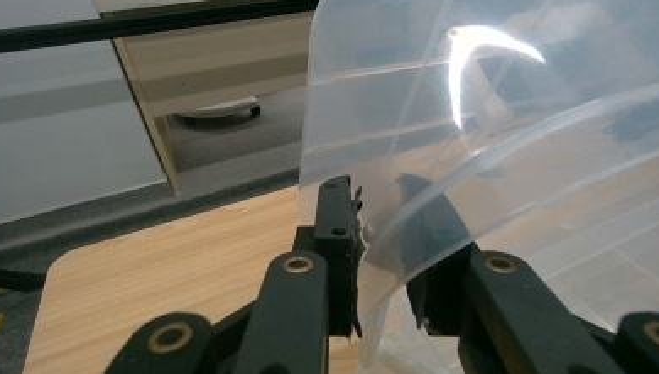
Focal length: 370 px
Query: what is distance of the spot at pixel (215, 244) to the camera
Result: 422 millimeters
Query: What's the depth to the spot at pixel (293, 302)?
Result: 62 millimeters
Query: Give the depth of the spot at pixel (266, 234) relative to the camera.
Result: 432 millimeters
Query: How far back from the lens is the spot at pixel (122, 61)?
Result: 1166 millimeters
